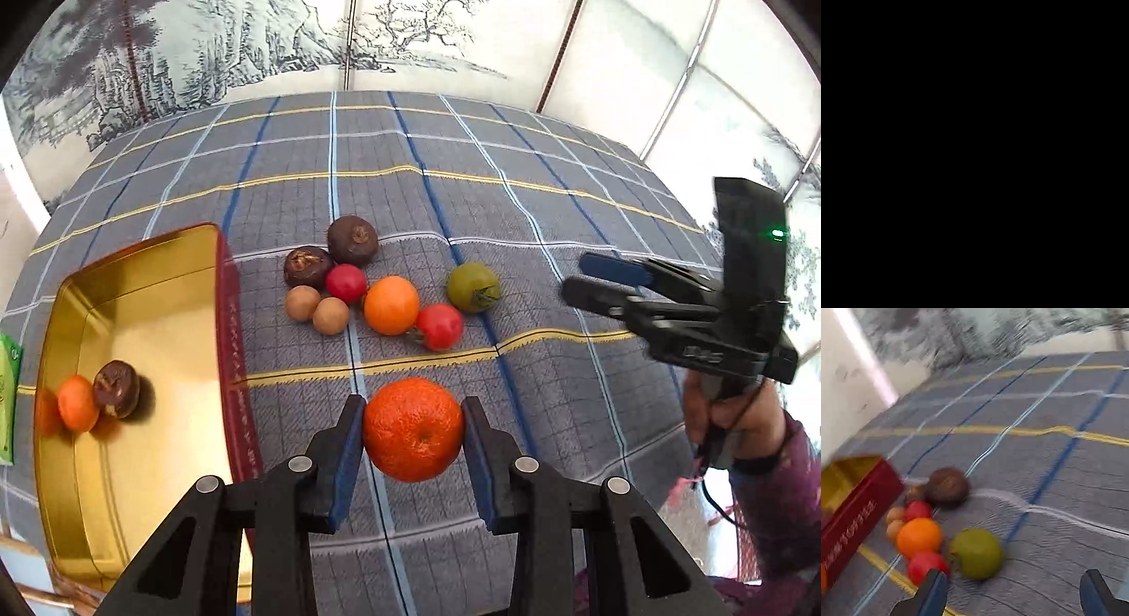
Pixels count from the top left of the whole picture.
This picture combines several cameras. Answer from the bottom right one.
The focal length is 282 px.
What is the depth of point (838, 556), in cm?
25.8
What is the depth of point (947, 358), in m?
0.849
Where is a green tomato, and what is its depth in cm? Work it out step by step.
Location: (977, 553)
Opposite edges: (957, 534), (997, 573)
Span in pixels = sqrt((997 - 957)^2 + (573 - 534)^2) = 56 px
True span ≈ 3.9 cm
Depth = focal length * true span / span in pixels = 282 * 3.9 / 56 = 19.6 cm
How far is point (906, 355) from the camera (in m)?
0.917
